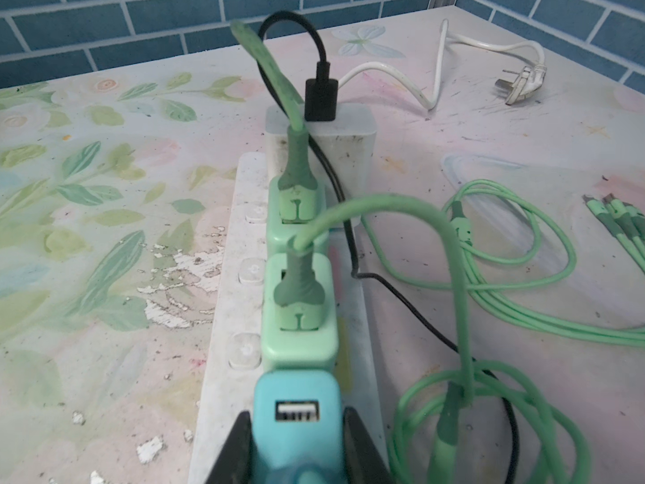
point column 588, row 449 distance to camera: 6.1 in.
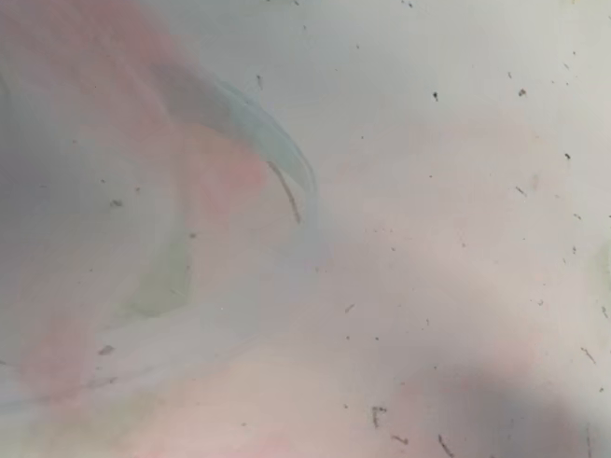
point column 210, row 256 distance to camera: 7.7 in.
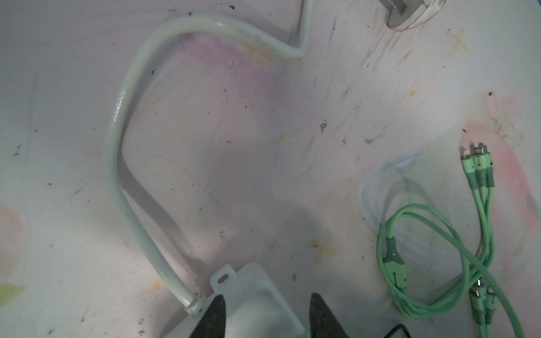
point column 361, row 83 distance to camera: 6.6 in.
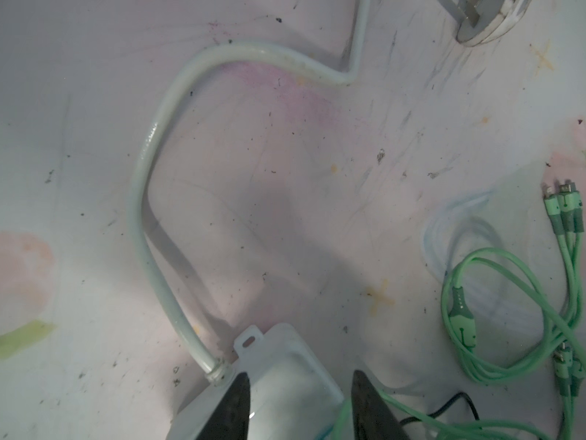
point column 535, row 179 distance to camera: 7.7 in.
